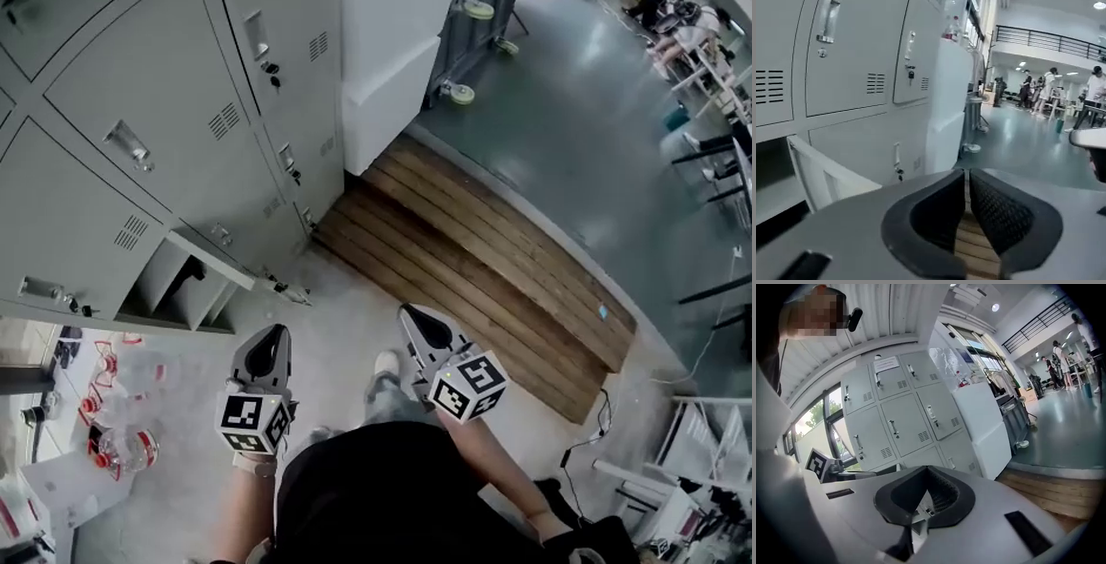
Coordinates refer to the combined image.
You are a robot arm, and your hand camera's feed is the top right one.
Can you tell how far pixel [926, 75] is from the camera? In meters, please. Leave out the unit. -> 0.653
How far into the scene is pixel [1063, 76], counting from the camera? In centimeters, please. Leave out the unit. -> 305.6
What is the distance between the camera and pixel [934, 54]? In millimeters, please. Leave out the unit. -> 646
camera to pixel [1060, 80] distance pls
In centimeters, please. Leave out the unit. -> 314.9
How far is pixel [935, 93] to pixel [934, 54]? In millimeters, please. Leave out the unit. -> 208
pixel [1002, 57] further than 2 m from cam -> Yes
